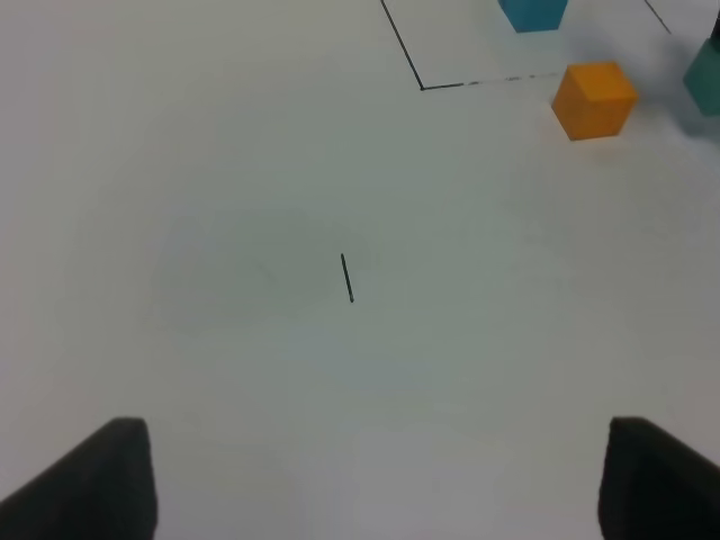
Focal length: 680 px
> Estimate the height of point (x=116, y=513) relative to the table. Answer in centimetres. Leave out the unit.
25.5
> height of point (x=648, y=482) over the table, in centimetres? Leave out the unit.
26.0
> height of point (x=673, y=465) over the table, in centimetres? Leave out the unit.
26.6
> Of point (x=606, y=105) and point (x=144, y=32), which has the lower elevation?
point (x=144, y=32)
